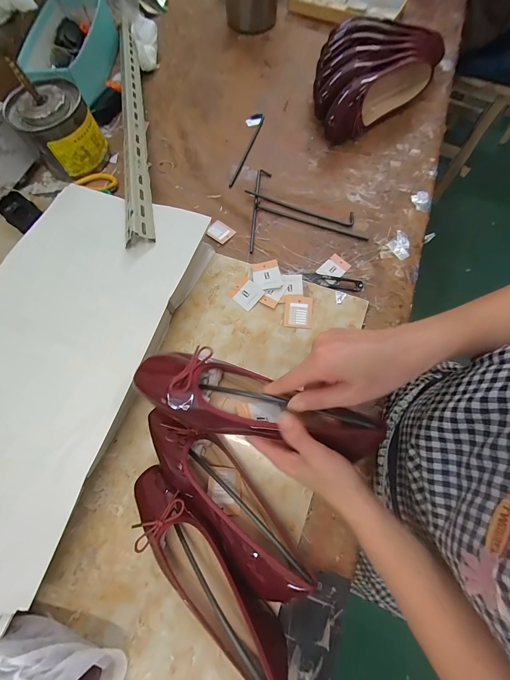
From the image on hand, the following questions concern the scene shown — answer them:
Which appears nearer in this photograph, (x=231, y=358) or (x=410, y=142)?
(x=231, y=358)

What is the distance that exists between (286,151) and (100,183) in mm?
385

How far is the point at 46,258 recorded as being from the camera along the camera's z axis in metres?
0.452

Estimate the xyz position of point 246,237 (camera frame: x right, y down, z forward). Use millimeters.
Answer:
(-16, -187, 519)

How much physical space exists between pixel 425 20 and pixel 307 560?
1.171 m

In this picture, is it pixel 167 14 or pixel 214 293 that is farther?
pixel 167 14

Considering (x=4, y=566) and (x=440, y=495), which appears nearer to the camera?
(x=440, y=495)

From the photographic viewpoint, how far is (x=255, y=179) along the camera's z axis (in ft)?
1.882

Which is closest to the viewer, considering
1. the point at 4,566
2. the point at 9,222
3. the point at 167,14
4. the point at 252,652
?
the point at 252,652

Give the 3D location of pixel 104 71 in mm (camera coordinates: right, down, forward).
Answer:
(-356, -635, 674)

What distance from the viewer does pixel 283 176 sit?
57.5 centimetres

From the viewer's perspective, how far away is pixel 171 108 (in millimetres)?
624

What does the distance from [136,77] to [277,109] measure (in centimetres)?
31.0

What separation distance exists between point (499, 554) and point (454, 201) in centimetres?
162.9

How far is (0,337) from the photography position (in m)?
0.422

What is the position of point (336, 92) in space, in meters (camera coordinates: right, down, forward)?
(0.166, -0.506, 0.582)

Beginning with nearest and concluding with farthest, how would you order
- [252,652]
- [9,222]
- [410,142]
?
[252,652] < [9,222] < [410,142]

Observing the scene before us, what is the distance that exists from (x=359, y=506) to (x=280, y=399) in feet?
0.399

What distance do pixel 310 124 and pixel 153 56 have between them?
401 mm

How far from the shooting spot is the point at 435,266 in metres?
1.409

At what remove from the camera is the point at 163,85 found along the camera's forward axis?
0.659 meters

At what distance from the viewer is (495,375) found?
239 mm

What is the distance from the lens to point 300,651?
0.340 m
